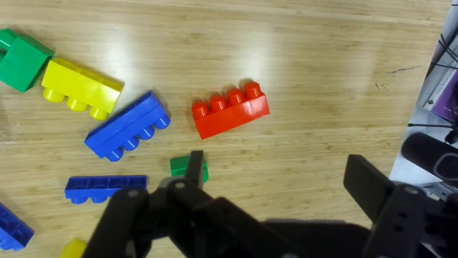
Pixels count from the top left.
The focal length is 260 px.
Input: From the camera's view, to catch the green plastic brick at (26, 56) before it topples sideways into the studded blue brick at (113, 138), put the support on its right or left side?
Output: right
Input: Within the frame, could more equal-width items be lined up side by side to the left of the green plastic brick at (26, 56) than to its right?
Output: no
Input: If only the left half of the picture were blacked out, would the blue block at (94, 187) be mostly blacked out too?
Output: yes
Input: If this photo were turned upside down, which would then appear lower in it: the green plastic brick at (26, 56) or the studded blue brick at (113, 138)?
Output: the green plastic brick
